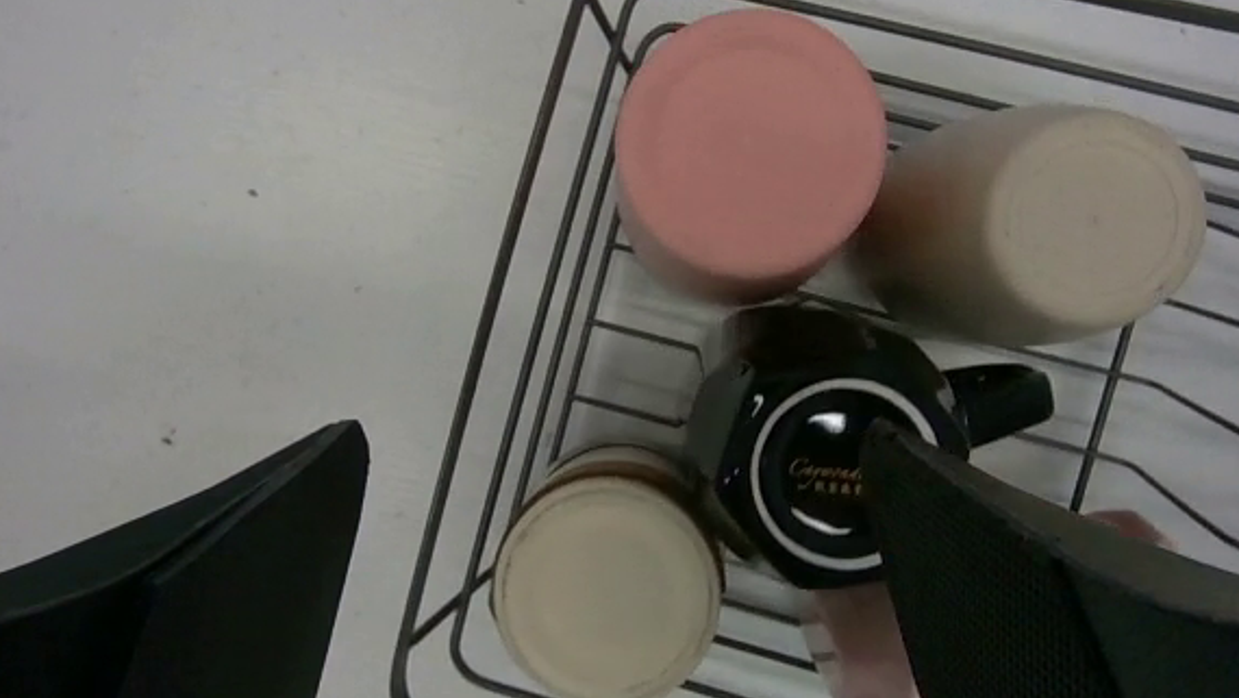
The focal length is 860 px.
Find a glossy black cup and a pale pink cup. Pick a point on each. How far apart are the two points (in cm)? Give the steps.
Glossy black cup: pixel (794, 392), depth ≈ 20.6 cm
Pale pink cup: pixel (751, 120), depth ≈ 18.7 cm
Difference across the image ≈ 6.3 cm
Depth difference = 20.6 − 18.7 = 1.9 cm
Total distance = √(difference across the image² + depth difference²) = √(6.3² + 1.9²) = 6.6 cm
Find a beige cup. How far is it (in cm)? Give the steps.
Pixel: (1035, 222)
Opposite edges: (1019, 107), (1039, 343)
Apparent size = √((1039 − 1019)² + (343 − 107)²) = 237 px
Real size ≈ 6.1 cm
Depth = focal length × real size ÷ apparent size = 860 × 6.1 ÷ 237 = 22.1 cm
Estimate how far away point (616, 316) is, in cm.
34.5
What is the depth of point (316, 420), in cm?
35.9
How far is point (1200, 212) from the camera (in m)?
0.201
